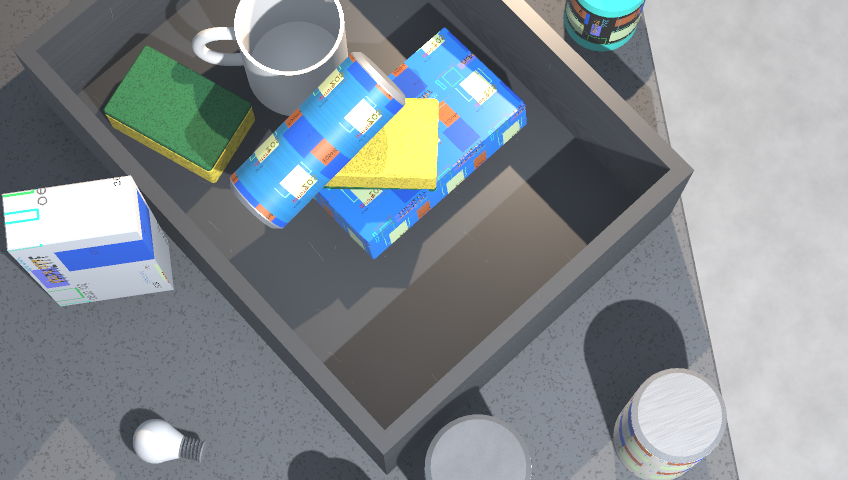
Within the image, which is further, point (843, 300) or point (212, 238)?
point (843, 300)

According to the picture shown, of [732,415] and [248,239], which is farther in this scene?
[732,415]

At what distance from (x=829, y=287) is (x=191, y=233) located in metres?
1.179

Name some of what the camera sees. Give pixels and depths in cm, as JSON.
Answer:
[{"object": "can", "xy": [317, 141], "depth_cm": 121.3}, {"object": "box", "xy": [88, 240], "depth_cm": 116.2}]

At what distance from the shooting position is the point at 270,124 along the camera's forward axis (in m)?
1.362

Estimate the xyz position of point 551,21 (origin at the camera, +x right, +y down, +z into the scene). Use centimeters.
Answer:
(10.3, -17.6, 138.8)

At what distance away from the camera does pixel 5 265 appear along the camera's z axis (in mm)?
1337

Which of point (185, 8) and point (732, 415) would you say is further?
point (732, 415)

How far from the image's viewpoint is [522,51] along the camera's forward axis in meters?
1.312

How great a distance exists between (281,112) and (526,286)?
0.237 metres

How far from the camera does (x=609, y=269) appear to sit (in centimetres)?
133.1

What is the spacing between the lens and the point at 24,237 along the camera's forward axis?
3.795ft

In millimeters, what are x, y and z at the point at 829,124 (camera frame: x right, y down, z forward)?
(525, -150, 2236)

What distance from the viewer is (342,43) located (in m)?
1.290

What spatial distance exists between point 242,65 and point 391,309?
225 mm

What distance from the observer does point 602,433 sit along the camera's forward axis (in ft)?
4.283

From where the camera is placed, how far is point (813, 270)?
7.177ft

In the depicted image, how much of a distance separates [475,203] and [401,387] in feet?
0.512
